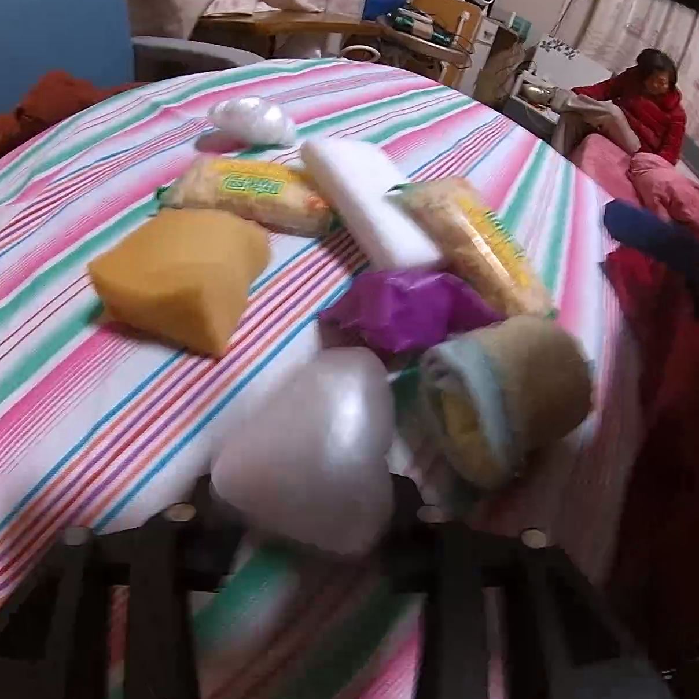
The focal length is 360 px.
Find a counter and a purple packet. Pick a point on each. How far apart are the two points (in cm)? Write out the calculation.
Counter: at (25, 352), depth ≈ 13.2 cm
Purple packet: at (402, 306), depth ≈ 12.1 cm
Gap in the image plane ≈ 16.9 cm
Depth gap = 13.2 − 12.1 = 1.1 cm
Straight-line distance = √(gap in the image plane² + depth gap²) = √(16.9² + 1.1²) = 16.9 cm
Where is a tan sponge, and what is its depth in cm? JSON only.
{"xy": [181, 276], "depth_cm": 12.4}
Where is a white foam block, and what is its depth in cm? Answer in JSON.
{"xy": [372, 207], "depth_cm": 16.3}
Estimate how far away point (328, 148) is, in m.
0.177
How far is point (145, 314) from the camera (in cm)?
13.0
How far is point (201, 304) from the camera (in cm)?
12.5
